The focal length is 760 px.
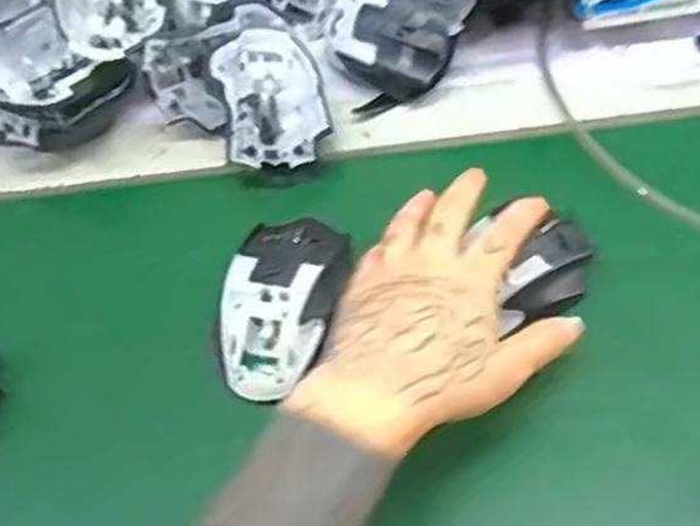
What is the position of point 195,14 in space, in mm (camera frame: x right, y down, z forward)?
(-108, -179, 583)

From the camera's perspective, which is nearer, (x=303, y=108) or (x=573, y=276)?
(x=573, y=276)

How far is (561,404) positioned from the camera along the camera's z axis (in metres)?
0.428

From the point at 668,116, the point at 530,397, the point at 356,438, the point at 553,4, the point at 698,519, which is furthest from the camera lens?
the point at 553,4

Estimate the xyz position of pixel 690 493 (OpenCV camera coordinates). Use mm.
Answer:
(185, 125, 387)

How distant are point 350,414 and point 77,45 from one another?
0.369 meters

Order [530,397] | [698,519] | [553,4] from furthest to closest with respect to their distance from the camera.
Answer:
[553,4], [530,397], [698,519]

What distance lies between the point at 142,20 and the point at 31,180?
13.7 centimetres

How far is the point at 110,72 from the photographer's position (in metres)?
0.560

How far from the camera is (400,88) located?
1.788 ft

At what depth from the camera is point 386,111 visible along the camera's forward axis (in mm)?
556

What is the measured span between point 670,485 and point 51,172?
0.466 meters

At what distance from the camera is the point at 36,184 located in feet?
1.886

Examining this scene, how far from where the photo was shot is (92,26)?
574mm

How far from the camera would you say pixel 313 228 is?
1.585 ft

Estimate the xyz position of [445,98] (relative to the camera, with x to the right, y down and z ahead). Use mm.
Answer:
(71, -119, 557)

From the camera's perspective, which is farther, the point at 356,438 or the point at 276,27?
the point at 276,27

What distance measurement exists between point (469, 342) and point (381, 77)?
26.4cm

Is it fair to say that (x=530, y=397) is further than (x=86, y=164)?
No

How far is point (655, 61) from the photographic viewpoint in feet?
1.780

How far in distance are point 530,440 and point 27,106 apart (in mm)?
391

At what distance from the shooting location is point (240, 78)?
55.9 cm

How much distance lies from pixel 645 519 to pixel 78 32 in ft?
1.578
